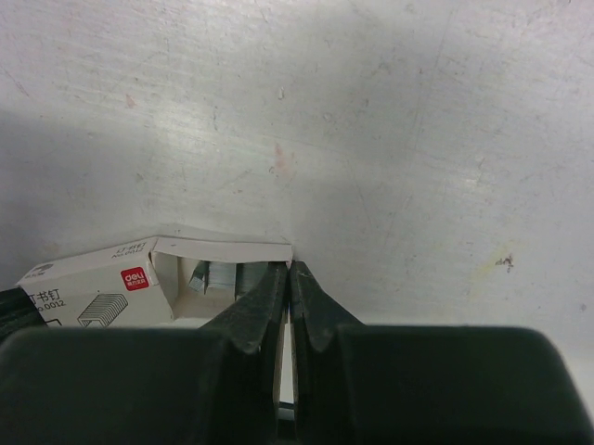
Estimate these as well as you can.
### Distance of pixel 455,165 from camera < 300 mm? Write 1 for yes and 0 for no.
1

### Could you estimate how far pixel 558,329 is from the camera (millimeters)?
164 mm

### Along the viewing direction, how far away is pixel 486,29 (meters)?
0.111 m

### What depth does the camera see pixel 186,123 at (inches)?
4.9 in

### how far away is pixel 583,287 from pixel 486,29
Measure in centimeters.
11.7 cm

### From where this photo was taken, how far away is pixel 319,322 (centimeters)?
8.3 cm

